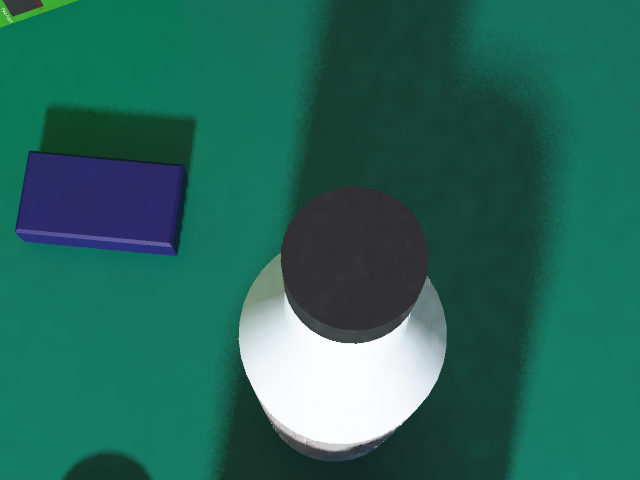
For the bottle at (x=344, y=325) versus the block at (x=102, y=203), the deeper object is the block.
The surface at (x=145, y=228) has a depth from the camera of 43.4 centimeters.
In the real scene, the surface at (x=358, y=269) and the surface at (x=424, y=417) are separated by 23.4 centimeters, point to point.
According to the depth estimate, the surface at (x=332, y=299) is 21.0 centimeters from the camera.
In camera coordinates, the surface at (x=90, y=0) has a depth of 48.0 centimeters.
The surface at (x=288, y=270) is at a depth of 21.2 centimeters.
